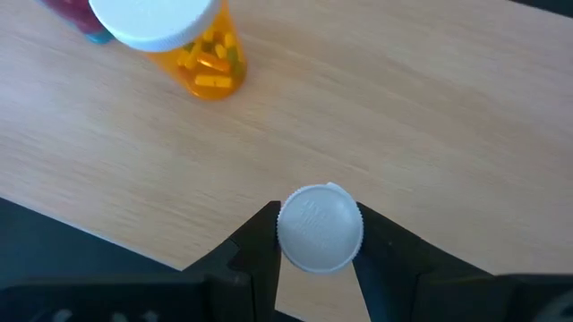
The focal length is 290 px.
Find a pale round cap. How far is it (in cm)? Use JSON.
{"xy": [319, 222], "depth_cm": 9.0}
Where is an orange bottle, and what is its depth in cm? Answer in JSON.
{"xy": [182, 30], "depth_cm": 9.2}
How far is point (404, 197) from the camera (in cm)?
15.0
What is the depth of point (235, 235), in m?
0.077
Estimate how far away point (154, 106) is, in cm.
16.2
